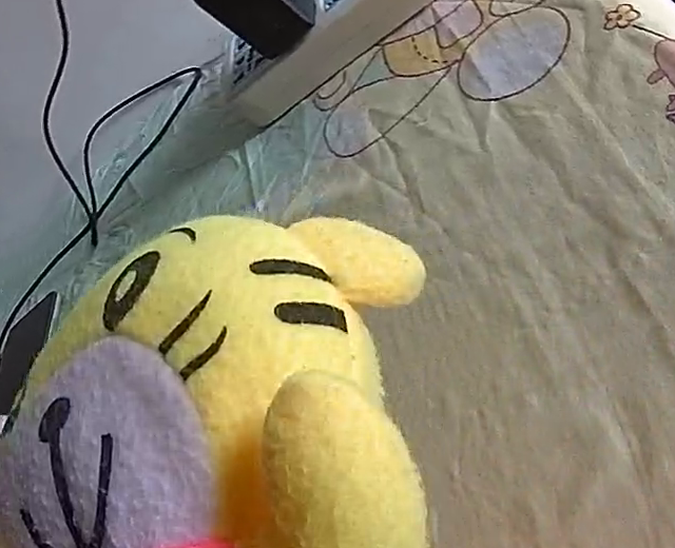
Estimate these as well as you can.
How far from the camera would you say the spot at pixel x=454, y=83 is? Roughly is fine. Approx. 39 centimeters
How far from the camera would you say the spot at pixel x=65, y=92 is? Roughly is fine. Approx. 67 centimeters
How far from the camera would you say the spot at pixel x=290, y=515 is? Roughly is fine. Approx. 11 centimeters
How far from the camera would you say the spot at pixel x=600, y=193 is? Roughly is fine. Approx. 29 centimeters
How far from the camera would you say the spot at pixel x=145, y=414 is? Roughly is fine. Approx. 15 centimeters
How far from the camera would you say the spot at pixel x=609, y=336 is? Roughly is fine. Approx. 26 centimeters
